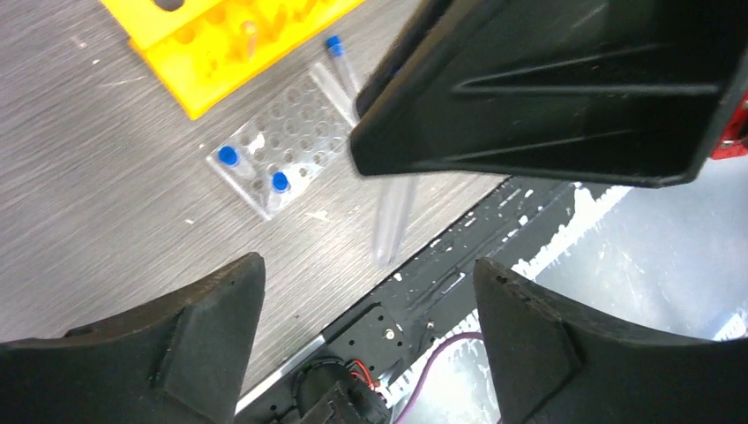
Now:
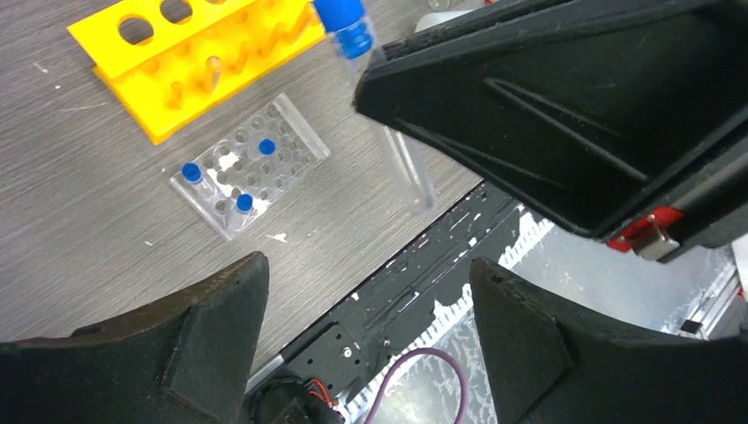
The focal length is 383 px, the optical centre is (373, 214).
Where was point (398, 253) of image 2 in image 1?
[443, 233]
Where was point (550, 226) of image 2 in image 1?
[614, 201]
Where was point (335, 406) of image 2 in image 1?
[377, 388]
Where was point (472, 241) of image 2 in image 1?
[522, 220]
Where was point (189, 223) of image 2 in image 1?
[227, 202]
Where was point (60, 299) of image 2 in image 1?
[108, 276]
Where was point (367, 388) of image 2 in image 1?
[409, 370]
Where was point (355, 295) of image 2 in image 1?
[397, 275]
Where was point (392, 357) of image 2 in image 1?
[436, 340]
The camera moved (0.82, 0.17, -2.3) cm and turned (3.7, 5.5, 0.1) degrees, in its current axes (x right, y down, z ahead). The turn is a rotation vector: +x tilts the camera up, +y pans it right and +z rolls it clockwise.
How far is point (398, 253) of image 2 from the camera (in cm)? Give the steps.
In image 1: (443, 233)
Lens distortion: small
Corrected for the turn = (443, 233) rotated by (-3.7, -5.5, -0.1) degrees = (406, 257)
Disparity in x = 406 − 398 = 8 px, too small to triangulate
Depth ≈ 46.6 cm
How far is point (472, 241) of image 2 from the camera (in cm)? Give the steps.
In image 1: (522, 220)
Lens distortion: small
Corrected for the turn = (522, 220) rotated by (-3.7, -5.5, -0.1) degrees = (481, 244)
Disparity in x = 481 − 472 = 9 px, too small to triangulate
Depth ≈ 51.2 cm
